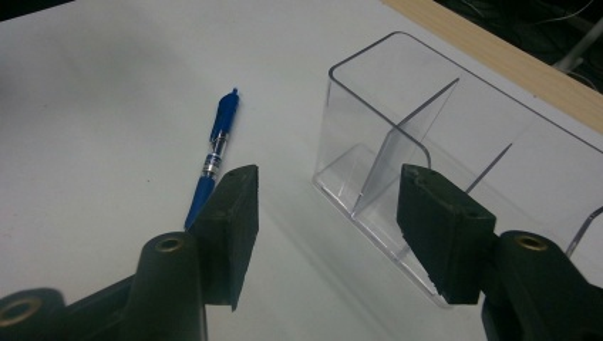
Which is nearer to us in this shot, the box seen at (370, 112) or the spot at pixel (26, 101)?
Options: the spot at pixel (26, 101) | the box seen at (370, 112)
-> the box seen at (370, 112)
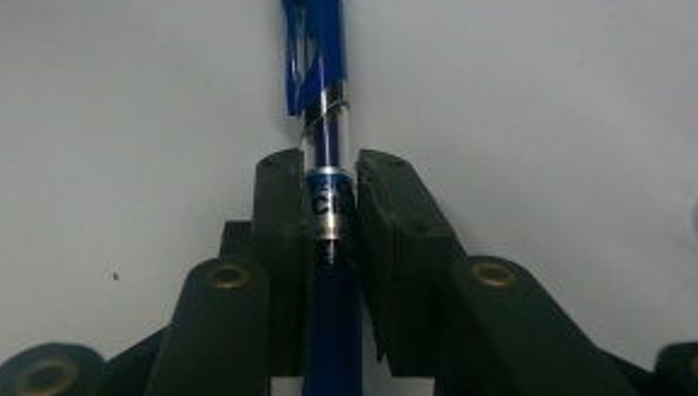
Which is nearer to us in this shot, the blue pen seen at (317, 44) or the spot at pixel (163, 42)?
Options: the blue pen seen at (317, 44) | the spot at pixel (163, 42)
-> the blue pen seen at (317, 44)
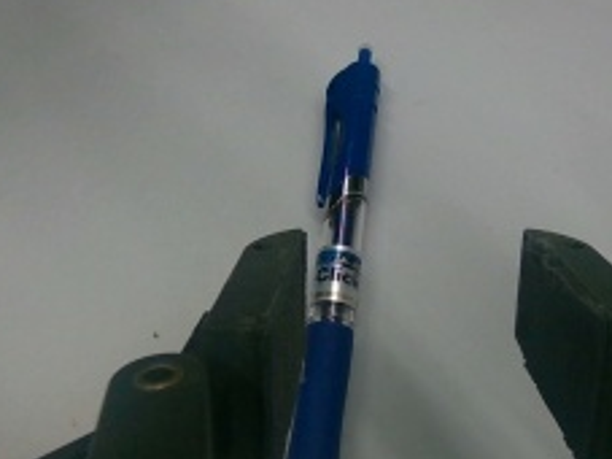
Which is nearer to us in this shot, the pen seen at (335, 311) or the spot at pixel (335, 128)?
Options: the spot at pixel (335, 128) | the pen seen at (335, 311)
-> the pen seen at (335, 311)
